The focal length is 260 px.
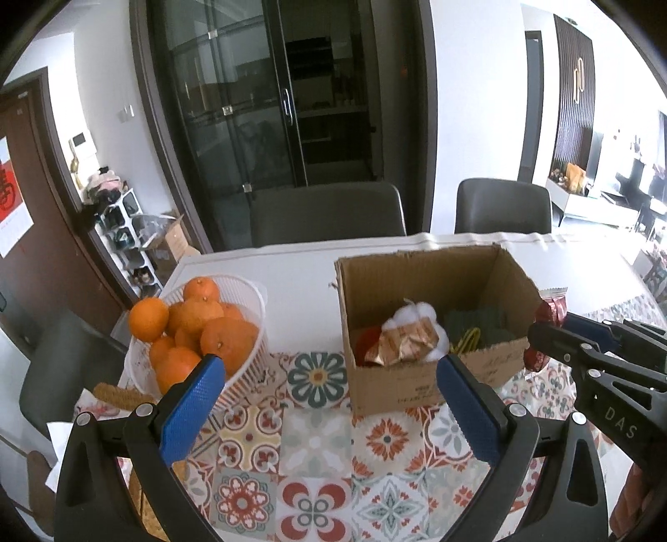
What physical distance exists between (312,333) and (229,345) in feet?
0.528

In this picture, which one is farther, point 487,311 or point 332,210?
point 332,210

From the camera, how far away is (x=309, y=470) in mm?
259

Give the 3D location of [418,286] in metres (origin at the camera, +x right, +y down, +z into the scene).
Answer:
(0.119, 0.003, 0.335)

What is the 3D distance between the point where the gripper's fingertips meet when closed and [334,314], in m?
0.311

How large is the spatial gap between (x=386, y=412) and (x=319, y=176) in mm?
2752

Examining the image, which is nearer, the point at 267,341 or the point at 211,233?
the point at 267,341

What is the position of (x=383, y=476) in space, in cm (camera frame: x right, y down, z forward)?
(6.4, 23.5, 24.2)

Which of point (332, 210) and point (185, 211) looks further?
point (185, 211)

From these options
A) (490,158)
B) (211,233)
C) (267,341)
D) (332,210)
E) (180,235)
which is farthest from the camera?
(211,233)

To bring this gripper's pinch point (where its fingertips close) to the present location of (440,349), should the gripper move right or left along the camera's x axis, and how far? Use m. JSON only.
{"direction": "right", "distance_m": 0.125}

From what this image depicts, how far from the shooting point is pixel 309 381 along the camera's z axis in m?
0.354

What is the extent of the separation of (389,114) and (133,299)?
218.3 centimetres

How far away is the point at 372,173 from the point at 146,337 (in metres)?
1.538

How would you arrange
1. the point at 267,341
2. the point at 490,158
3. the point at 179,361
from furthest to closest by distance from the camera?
the point at 490,158, the point at 267,341, the point at 179,361

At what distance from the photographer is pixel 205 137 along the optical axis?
3.910 feet

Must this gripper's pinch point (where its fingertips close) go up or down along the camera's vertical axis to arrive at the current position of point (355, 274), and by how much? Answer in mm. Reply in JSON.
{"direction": "up", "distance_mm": 46}

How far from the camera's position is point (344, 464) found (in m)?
0.262

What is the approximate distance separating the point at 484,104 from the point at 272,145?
3.938 feet

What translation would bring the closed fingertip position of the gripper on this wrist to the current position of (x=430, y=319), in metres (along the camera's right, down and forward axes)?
(0.125, 0.011, 0.172)

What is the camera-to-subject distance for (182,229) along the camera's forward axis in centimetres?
147.3

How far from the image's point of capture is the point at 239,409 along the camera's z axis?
0.327 m

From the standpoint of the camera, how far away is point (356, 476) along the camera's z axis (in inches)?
9.75

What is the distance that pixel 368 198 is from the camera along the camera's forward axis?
56.2 cm

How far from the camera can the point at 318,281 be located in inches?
20.00

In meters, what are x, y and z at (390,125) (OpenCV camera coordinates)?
(0.350, -0.927, 1.266)

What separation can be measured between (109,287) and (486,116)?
8.902 ft
